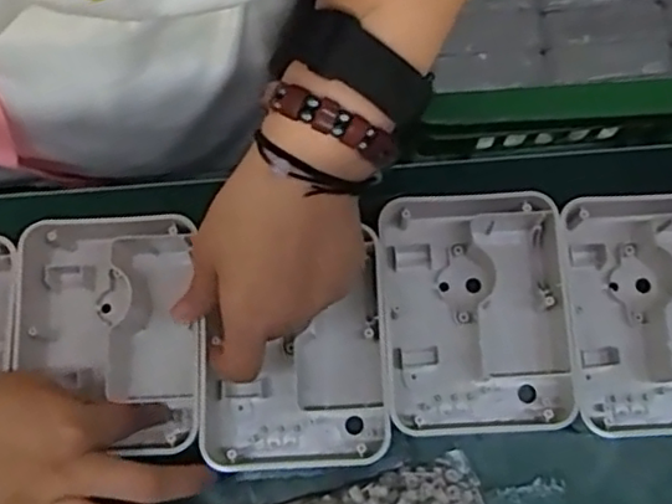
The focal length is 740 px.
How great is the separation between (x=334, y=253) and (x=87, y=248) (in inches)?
7.25

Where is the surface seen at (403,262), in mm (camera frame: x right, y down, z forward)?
(39, 6, 424)

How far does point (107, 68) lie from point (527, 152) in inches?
10.61

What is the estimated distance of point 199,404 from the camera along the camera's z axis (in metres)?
0.39

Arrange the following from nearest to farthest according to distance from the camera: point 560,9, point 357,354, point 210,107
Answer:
point 210,107 → point 357,354 → point 560,9

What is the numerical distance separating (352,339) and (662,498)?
193 millimetres

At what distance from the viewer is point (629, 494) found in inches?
15.79

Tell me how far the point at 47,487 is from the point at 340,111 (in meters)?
0.21

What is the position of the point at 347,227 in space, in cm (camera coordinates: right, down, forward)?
(0.5, -1.1, 33.9)

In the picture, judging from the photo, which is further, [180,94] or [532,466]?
[532,466]

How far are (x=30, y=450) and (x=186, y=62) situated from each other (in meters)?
0.19

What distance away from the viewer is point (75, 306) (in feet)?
1.45

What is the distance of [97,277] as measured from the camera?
17.47 inches

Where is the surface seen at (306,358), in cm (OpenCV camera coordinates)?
(-1.7, 6.0, 42.0)

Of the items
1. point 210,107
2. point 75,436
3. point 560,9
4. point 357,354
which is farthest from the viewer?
point 560,9

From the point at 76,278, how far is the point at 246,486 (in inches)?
6.16

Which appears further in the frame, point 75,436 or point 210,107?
point 210,107

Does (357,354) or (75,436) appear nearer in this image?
(75,436)

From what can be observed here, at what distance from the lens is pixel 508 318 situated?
426 millimetres

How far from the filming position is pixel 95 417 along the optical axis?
1.206 ft

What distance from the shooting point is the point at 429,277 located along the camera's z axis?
43.1 cm

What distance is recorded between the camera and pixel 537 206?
0.41m

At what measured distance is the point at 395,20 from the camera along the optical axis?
0.30 m
